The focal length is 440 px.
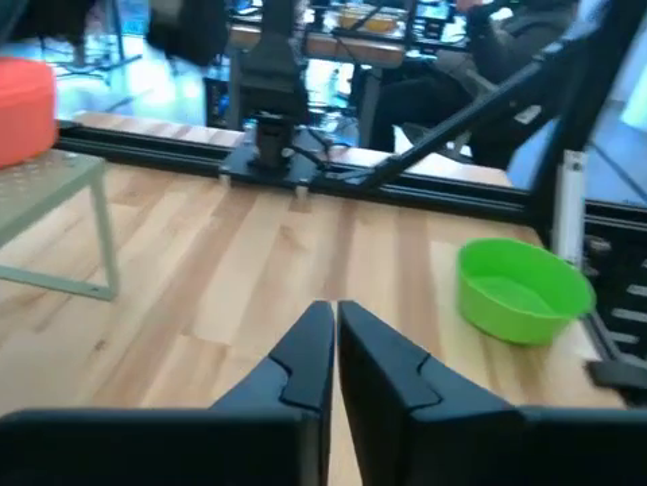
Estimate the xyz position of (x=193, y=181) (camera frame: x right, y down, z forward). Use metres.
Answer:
(-0.182, -0.086, 0.601)

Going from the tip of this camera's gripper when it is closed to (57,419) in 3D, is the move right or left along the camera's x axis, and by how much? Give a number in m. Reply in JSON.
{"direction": "left", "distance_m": 0.025}

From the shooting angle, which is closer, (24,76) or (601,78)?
(24,76)

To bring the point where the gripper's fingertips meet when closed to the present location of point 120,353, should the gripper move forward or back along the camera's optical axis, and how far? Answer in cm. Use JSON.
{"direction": "forward", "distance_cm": 23.0}

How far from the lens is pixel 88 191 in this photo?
0.55 m

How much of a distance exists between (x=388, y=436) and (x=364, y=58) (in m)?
1.94

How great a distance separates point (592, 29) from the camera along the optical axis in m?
0.47

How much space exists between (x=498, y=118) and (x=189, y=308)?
0.41m

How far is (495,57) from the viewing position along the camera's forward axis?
1.73 m

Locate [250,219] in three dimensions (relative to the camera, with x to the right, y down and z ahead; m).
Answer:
(-0.091, -0.029, 0.533)

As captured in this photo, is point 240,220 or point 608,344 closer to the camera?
point 608,344

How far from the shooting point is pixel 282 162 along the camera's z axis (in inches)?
23.87

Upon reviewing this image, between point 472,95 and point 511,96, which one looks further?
point 472,95

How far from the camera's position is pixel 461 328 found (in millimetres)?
413

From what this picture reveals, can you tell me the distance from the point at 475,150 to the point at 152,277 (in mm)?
1786

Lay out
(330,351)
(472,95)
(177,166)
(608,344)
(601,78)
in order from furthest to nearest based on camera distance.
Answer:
(472,95), (177,166), (601,78), (608,344), (330,351)

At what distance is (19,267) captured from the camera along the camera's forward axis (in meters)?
0.41

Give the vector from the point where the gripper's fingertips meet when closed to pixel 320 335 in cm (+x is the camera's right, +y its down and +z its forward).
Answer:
(-0.4, -0.2, -2.6)

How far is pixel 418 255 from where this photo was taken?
19.97 inches

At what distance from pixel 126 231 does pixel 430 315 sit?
34.2 centimetres

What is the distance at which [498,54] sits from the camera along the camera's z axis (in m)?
1.72

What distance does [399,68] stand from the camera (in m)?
1.95

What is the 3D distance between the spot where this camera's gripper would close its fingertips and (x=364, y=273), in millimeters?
360

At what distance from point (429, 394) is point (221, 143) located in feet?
2.30

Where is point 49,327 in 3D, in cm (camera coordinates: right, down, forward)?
(-23.1, 7.1, 35.2)

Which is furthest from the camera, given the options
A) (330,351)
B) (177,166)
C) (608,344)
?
(177,166)

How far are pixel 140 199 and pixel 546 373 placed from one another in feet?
1.59
